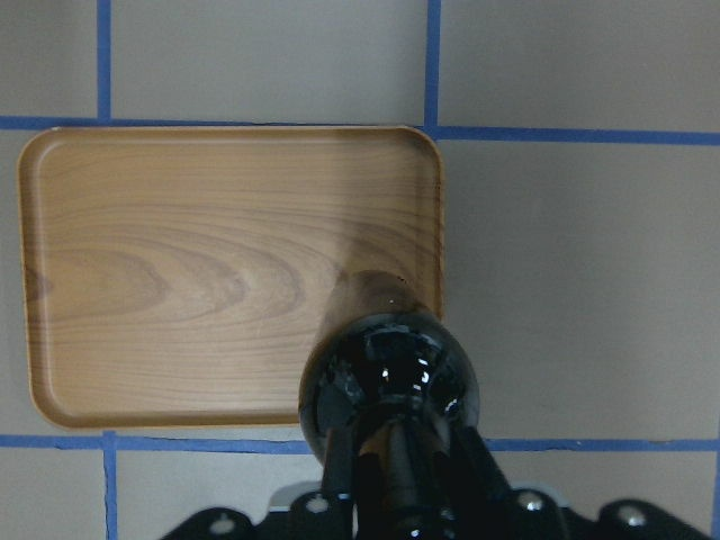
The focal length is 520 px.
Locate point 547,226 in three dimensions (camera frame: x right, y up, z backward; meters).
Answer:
(0.140, 0.032, -0.399)

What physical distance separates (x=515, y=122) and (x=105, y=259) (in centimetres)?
32.4

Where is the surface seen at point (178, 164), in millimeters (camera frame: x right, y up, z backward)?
(-138, 77, -384)

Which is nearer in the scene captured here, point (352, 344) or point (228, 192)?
point (352, 344)

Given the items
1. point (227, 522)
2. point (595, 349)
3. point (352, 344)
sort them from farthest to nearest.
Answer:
point (595, 349), point (352, 344), point (227, 522)

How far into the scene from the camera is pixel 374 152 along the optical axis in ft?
1.268

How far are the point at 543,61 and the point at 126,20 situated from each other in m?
0.308

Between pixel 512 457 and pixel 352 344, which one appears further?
pixel 512 457

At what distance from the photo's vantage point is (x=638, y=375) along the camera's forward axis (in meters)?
0.410

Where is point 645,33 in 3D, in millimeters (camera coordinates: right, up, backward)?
(211, 177, -389)

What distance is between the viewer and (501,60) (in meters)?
0.388

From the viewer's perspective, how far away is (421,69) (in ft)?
1.267

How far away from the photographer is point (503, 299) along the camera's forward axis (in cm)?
40.2

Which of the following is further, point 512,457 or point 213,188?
point 512,457

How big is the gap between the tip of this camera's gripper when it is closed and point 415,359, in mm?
38

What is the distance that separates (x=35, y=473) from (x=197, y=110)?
30.6cm

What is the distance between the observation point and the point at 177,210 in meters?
0.387

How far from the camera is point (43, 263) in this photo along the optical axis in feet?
1.265

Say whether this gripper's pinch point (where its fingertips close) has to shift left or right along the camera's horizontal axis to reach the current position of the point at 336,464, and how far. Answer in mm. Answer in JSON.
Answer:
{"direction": "left", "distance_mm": 19}

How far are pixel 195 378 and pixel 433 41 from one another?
0.311 metres

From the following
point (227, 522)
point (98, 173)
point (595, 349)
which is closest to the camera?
point (227, 522)

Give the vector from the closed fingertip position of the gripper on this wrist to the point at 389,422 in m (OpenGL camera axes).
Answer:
(-0.004, 0.011, -0.002)

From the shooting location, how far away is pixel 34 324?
1.271 ft

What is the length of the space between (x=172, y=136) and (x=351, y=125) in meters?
0.131

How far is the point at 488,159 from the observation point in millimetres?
393

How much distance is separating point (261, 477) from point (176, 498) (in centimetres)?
6.9

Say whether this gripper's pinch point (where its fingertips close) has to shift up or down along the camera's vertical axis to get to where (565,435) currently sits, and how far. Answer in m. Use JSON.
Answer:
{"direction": "down", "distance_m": 0.074}
